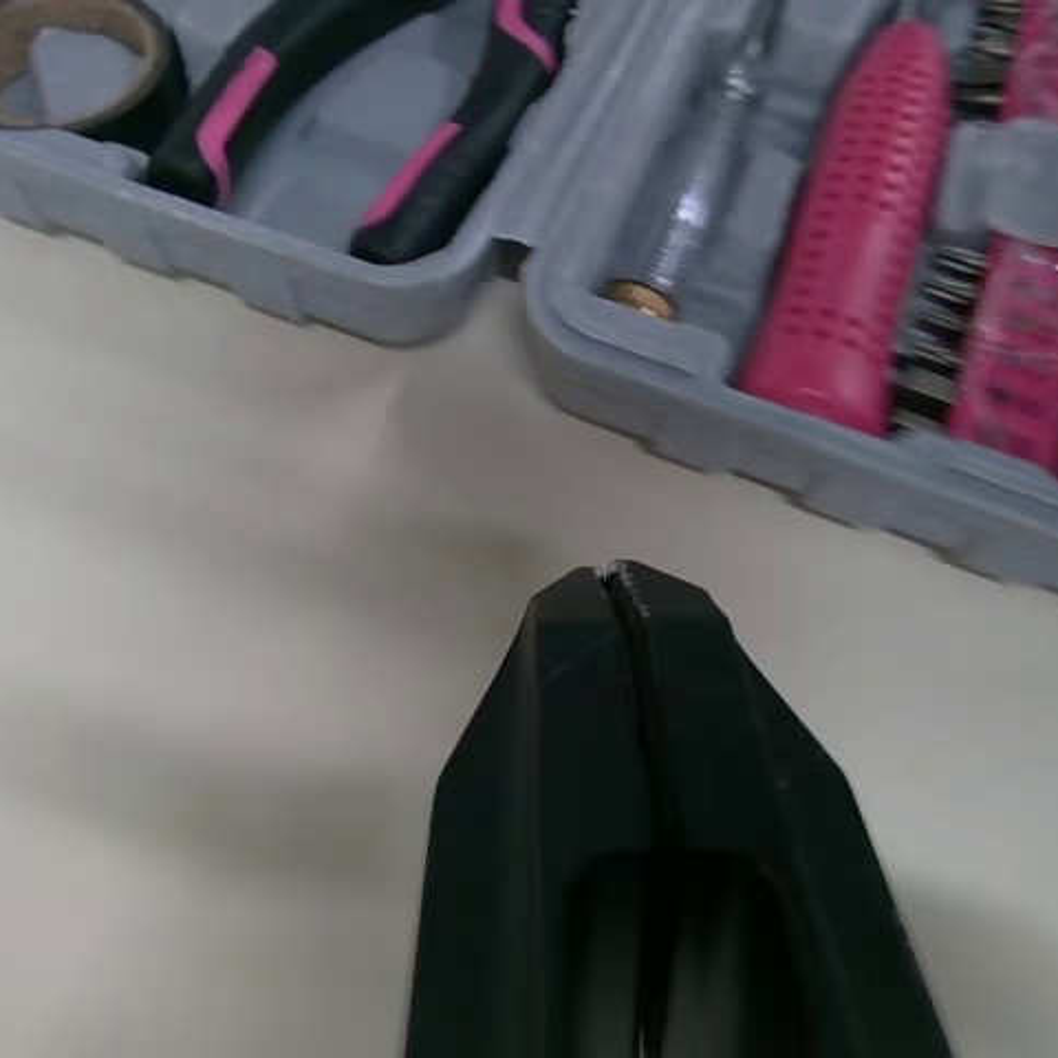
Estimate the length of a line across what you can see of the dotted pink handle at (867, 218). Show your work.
Physical size ≈ 2.2 cm
Edge pixels: (805, 198), (922, 237)
Size in the image = √((922 − 805)² + (237 − 198)²) = 123 px
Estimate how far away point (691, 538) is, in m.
0.141
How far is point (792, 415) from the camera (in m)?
0.133
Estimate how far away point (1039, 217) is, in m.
0.157
